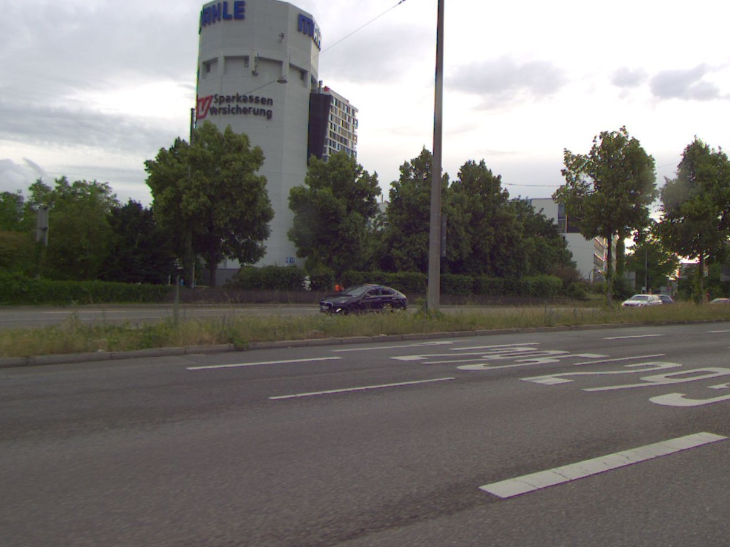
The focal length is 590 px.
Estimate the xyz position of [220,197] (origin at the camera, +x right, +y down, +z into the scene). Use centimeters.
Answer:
(-874, -446, 3658)

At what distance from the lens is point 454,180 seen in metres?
57.6

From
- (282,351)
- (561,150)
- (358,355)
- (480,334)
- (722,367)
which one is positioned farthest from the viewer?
(561,150)

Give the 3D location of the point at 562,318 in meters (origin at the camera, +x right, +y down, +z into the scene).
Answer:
(7.39, 1.61, 22.01)

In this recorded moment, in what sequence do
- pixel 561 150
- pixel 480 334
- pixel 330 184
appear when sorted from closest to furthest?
pixel 480 334, pixel 561 150, pixel 330 184

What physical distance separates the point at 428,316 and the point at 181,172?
23.3 meters

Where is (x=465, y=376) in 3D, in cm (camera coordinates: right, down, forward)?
(156, 153, 916)

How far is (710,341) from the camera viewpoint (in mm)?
15211

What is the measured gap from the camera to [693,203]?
31282 millimetres

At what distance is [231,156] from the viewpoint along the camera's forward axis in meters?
36.6

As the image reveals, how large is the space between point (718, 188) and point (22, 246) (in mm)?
37160

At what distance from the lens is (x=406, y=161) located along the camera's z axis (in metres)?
52.8

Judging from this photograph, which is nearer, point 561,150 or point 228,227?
point 561,150

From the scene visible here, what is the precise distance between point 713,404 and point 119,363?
9.52 m

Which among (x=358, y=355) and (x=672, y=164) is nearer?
(x=358, y=355)

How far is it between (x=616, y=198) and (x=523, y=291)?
3539 centimetres

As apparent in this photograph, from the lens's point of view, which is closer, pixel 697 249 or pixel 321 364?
pixel 321 364

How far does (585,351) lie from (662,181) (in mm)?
25976

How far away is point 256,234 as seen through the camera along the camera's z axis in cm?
3878

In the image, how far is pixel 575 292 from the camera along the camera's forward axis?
66219mm

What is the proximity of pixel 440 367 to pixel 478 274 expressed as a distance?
4644 centimetres

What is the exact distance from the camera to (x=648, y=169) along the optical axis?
26356 millimetres

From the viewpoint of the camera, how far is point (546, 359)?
1119cm
